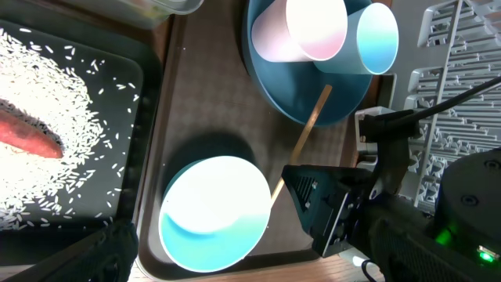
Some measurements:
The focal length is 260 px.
Query: I need the approach-axis distance from the fingertips to the carrot located at (31, 136). Roughly is fine.
Result: Roughly 10 cm ahead of the tips.
Query: Current distance from fingertips to the bowl located at (215, 211)? Roughly is fine.
Result: 21 cm.
Query: Looking down the gripper's axis, how far ahead of the tips is the black bin located at (134, 157)? Roughly is fine.
Result: Still 14 cm.
Query: Left or right: where is the black bin located at (134, 157) relative to the jaws?
Result: For the black bin located at (134, 157), it's left.
Query: How much left-right adjustment before the fingers are lined up with the carrot located at (31, 136)? Roughly is fine.
Result: My estimate is 17 cm to the left.
